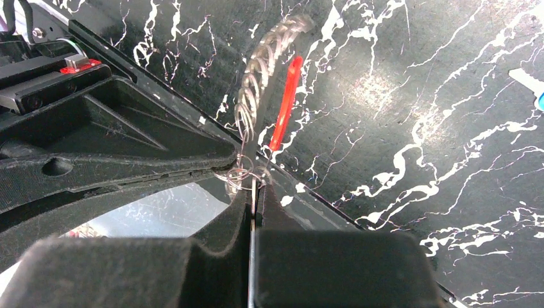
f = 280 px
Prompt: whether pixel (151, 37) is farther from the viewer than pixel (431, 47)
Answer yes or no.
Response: Yes.

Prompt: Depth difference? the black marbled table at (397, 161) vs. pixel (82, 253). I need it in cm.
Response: About 28 centimeters.

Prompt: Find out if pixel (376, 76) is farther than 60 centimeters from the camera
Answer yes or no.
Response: No.

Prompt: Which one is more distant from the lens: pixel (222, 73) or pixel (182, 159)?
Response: Pixel (222, 73).

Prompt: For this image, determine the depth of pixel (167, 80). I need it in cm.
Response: About 38 centimeters.

